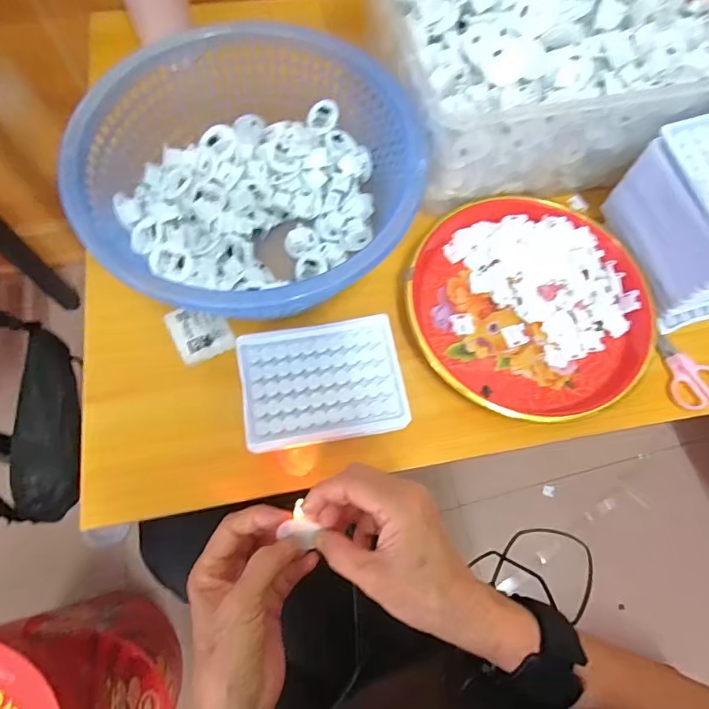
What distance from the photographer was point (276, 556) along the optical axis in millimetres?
296

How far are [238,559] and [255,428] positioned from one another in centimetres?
9.5

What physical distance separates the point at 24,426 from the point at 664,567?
42.82 inches

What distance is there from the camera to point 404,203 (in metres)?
0.351

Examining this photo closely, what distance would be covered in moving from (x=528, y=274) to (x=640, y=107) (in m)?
0.158

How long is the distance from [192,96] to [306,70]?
4.39 inches

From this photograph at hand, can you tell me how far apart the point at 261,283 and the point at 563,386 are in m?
0.284

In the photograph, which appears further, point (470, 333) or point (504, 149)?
point (470, 333)

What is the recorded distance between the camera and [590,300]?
1.432 ft

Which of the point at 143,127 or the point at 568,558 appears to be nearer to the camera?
the point at 143,127

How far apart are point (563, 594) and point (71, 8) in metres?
1.134

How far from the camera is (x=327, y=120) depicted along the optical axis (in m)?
0.445

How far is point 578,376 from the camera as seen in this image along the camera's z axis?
1.367 feet

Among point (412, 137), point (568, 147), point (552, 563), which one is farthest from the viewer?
point (552, 563)

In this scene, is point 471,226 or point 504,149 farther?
point 471,226

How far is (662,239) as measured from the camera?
406 millimetres

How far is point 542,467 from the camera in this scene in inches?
34.16

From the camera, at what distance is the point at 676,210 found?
0.385 m

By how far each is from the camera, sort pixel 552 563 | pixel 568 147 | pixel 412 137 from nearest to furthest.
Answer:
pixel 412 137 → pixel 568 147 → pixel 552 563

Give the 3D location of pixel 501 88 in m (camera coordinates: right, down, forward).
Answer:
(0.111, -0.202, 0.350)

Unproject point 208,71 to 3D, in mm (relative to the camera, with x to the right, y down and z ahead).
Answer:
(-136, -264, 430)

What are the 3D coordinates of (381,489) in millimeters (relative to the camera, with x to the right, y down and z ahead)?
(17, 83, 282)

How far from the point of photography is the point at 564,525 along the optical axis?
849 mm
